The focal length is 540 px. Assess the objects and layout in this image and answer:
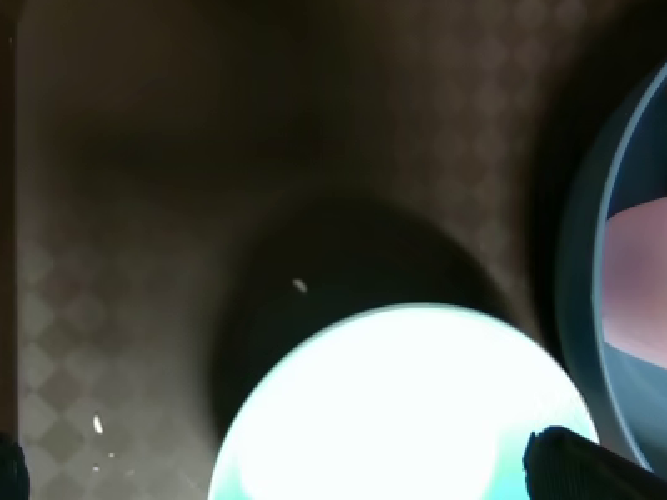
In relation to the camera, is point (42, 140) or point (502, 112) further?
point (502, 112)

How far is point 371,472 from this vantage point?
199 millimetres

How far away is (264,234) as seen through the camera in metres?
0.193

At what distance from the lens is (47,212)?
174 millimetres

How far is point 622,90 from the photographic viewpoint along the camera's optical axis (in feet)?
0.761

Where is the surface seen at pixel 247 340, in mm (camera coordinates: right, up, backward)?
(-31, -32, -190)

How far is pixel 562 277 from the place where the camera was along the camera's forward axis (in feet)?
0.651

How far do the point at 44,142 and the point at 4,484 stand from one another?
124 mm

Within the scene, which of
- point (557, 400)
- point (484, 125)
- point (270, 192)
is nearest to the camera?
point (557, 400)

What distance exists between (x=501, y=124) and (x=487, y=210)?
34mm

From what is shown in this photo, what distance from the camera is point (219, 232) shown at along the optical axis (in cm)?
18.9

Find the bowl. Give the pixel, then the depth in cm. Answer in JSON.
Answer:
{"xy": [404, 442], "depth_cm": 20.2}

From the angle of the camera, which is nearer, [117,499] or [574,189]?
[117,499]

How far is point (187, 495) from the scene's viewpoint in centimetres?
18.3

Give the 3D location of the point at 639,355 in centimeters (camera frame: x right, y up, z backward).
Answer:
(10.9, -3.8, -20.6)

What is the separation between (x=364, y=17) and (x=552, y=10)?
0.077m

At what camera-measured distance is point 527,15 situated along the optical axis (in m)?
0.222

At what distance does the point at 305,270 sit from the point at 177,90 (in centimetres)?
7.8
